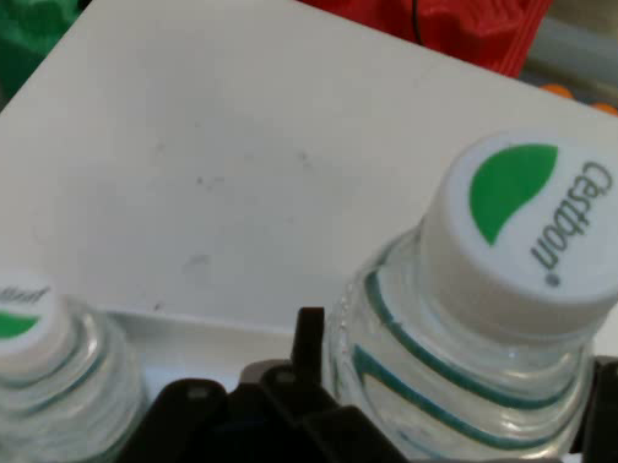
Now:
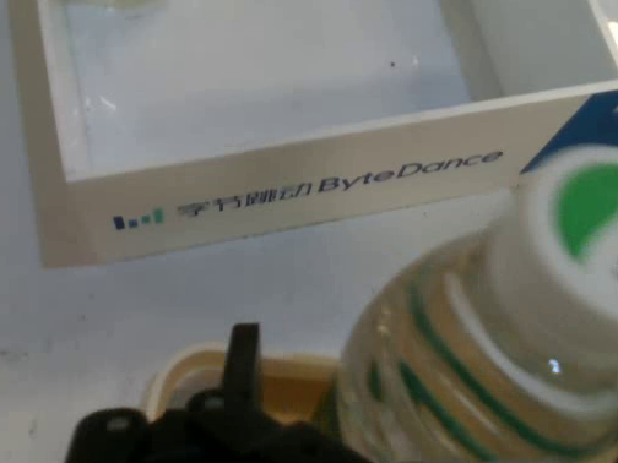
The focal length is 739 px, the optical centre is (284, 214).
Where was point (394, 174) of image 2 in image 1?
out of view
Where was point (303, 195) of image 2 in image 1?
out of view
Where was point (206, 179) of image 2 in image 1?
out of view
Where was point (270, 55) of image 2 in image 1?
out of view
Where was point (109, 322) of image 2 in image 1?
out of view
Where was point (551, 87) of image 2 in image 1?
out of view
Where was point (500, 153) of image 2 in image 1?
out of view
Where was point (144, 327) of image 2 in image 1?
out of view
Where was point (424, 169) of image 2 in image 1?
out of view
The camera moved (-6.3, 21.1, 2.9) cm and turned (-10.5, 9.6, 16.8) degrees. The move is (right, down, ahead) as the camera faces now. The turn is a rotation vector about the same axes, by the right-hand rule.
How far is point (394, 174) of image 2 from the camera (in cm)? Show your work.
Match in image 1: out of view, so can't triangulate
Depth ≈ 28.9 cm
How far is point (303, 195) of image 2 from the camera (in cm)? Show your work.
Match in image 1: out of view, so can't triangulate
Depth ≈ 28.7 cm
